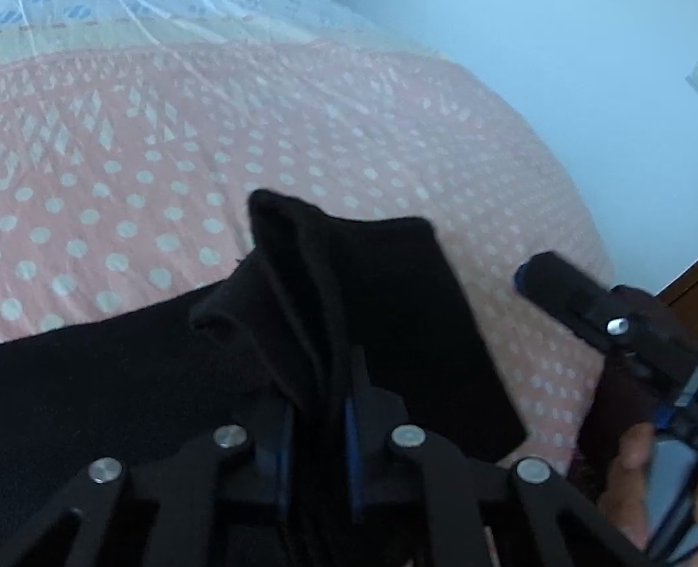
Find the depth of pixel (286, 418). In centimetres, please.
9.2 centimetres
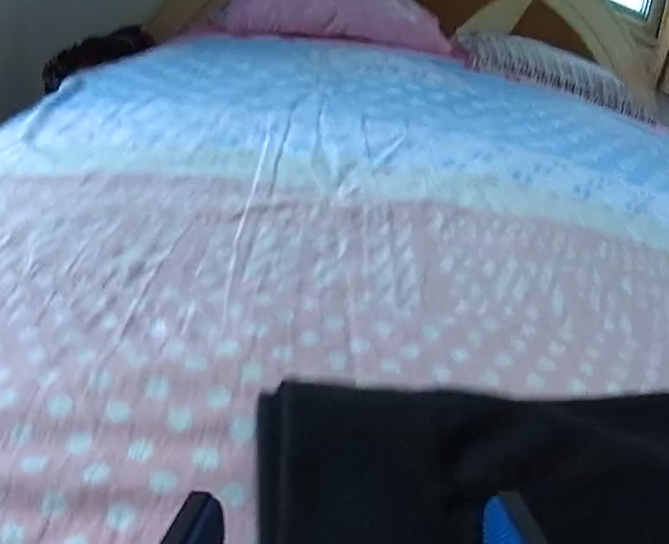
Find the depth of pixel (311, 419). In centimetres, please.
16.5 centimetres
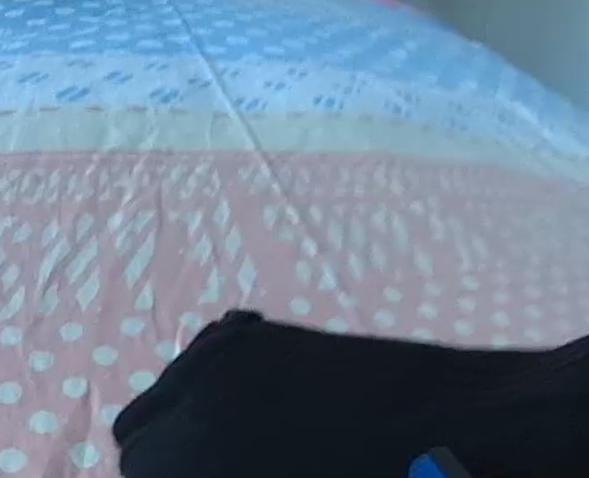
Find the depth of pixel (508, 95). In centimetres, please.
74.7 centimetres
